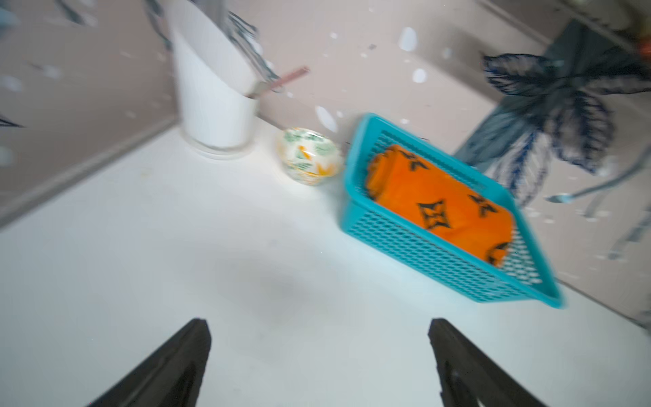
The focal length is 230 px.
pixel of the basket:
(422,260)
